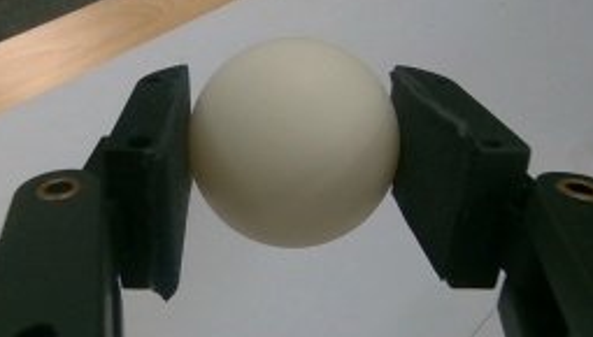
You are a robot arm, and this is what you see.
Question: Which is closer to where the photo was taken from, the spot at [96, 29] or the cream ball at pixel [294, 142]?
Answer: The cream ball at pixel [294, 142] is closer to the camera.

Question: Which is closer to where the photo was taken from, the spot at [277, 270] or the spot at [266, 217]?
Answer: The spot at [266, 217] is closer to the camera.

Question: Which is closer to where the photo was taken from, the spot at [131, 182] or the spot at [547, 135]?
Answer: The spot at [131, 182] is closer to the camera.

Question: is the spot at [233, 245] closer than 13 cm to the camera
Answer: No

